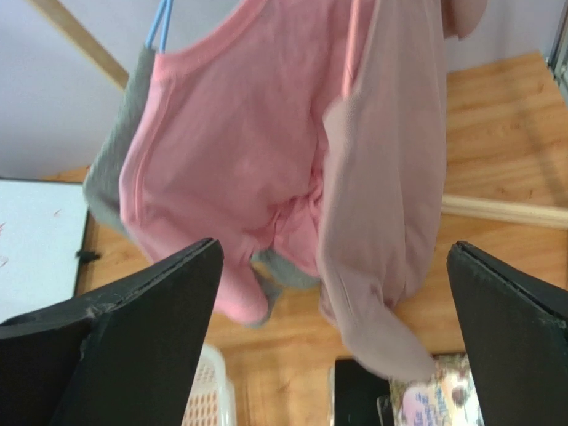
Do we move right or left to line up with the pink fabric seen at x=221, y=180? Going by the photo, left.
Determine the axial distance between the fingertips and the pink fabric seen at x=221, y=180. Estimated 0.174 m.
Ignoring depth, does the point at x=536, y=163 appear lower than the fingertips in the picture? No.
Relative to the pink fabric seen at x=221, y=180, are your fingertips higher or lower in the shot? The fingertips are lower in the shot.
